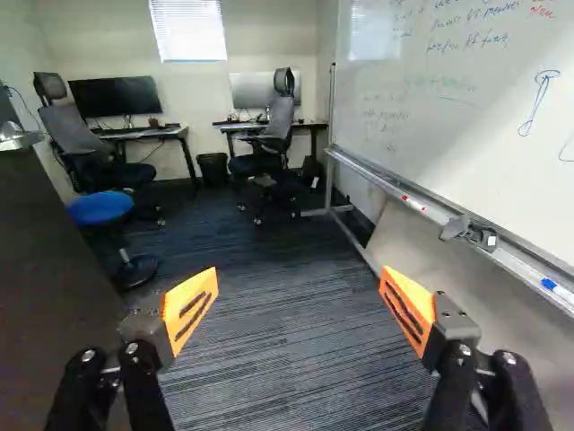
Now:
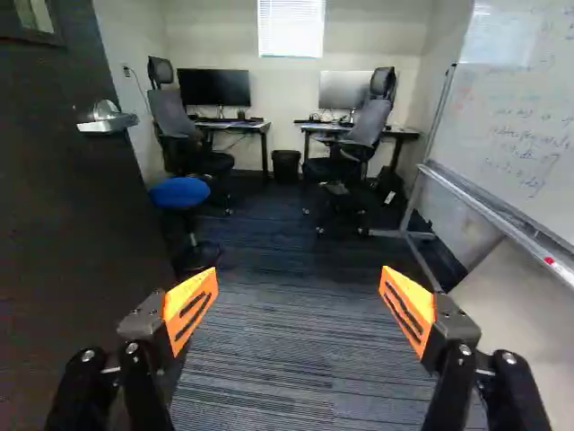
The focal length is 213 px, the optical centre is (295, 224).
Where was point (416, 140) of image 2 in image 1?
[325, 129]
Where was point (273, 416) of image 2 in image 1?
[241, 380]
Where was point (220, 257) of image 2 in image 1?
[159, 267]
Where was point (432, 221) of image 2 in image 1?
[349, 195]
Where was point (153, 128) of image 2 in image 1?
[51, 149]
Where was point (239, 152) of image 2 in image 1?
[158, 160]
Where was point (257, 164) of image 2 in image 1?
[183, 171]
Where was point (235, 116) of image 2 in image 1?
[146, 124]
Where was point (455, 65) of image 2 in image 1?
[334, 63]
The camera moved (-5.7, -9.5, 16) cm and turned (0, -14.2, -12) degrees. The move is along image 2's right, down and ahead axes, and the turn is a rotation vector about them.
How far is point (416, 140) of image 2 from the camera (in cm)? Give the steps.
In image 1: (325, 129)
Lens distortion: small
Without the rotation = (325, 129) rotated by (0, 14.2, 12) degrees = (403, 136)
Parallax in x = 403 − 416 = -13 px
Pixels from centre = 403 − 295 = 108 px
Depth = (focal length × move right − pixels from centre × move ahead) / parallax = (213 × (-5.7) − 108 × 16) / (-13) = (-1214.1 − 1728) / (-13) = -2942.1 / (-13) = 226.3 cm
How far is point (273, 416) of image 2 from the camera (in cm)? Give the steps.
In image 1: (241, 380)
Lens distortion: small
Without the rotation = (241, 380) rotated by (0, 14.2, 12) degrees = (265, 364)
Parallax in y = 364 − 416 = -52 px
Pixels from centre = 364 − 224 = 140 px
Depth = (focal length × move down − pixels from centre × move ahead) / parallax = (213 × (-9.5) − 140 × 16) / (-52) = (-2023.5 − 2240) / (-52) = -4263.5 / (-52) = 82.0 cm
